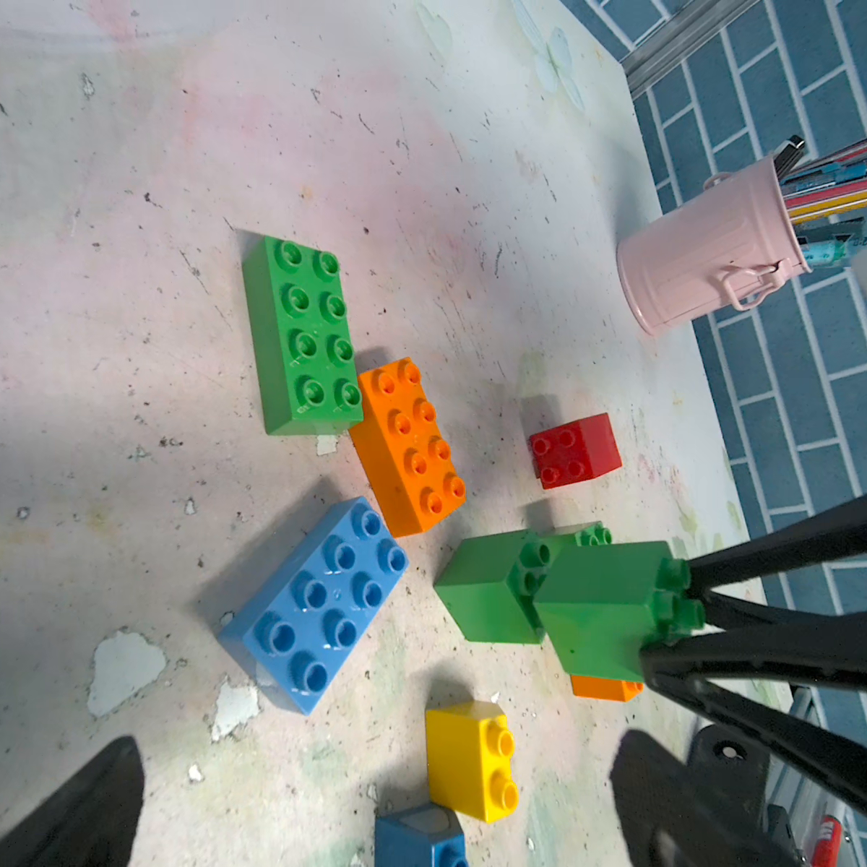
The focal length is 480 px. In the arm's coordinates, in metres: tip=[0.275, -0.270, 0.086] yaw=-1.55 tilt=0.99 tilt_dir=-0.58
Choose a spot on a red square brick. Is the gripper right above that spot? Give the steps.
Red square brick: at (574, 451)
Going straight down, the gripper lands at: (221, 700)
Gap right in the image ~ 0.181 m
Gap up in the image ~ 0.105 m
Image right, in the arm's axes = (cos(yaw), sin(yaw)) = (cos(-1.55), sin(-1.55)) = (0.021, -1.000)
Image up, in the arm's axes = (-sin(yaw), cos(yaw)) = (1.000, 0.021)
Move = gap right * image right + gap up * image up = 0.181 * (0.021, -1.000) + 0.105 * (1.000, 0.021) = (0.109, -0.179) m
Goal = tip + move = (0.275, -0.270) + (0.109, -0.179) = (0.384, -0.449) m
Distance to move = sqrt(0.109**2 + (-0.179)**2) = 0.210 m
Lined up (within 0.02 m)? 0.210 >= 0.02, so no
